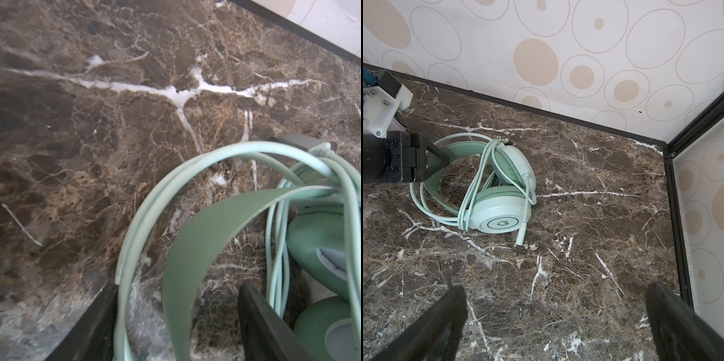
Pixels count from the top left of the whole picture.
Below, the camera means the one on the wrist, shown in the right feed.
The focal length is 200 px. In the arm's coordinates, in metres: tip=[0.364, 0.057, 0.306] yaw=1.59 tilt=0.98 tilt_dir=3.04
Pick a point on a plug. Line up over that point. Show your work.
Plug: at (521, 238)
Where the gripper would land: (526, 296)
Gap right in the picture: about -0.015 m
Gap up in the picture: about 0.083 m
Picture right, in the arm's axes = (cos(yaw), sin(yaw)) = (cos(1.59), sin(1.59)) = (-0.019, 1.000)
Picture up, in the arm's axes = (-sin(yaw), cos(yaw)) = (-1.000, -0.019)
Move = gap right * picture right + gap up * picture up = -0.015 * (-0.019, 1.000) + 0.083 * (-1.000, -0.019) = (-0.083, -0.017) m
Target = tip + move = (0.364, 0.057) + (-0.083, -0.017) = (0.281, 0.040) m
Length of the move = sqrt((-0.083)^2 + (-0.017)^2) = 0.085 m
Lined up before moving (within 0.02 m)? 0.085 >= 0.02, so no
